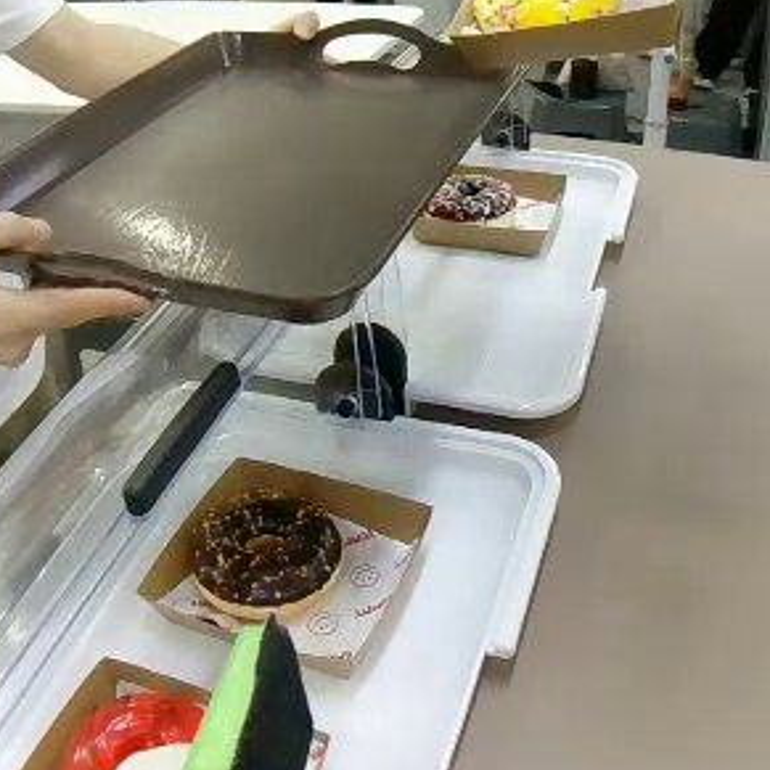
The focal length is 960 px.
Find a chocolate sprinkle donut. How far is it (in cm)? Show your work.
Pixel: (268, 551)
Endpoints: (194, 550), (340, 550)
Span in the image = 340 - 194 = 146 px
True span: about 8.8 cm
Depth = focal length * true span / span in the image = 960 * 8.8 / 146 = 57.9 cm
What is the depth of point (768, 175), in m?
1.082
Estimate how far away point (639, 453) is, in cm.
68.6
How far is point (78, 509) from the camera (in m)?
0.605
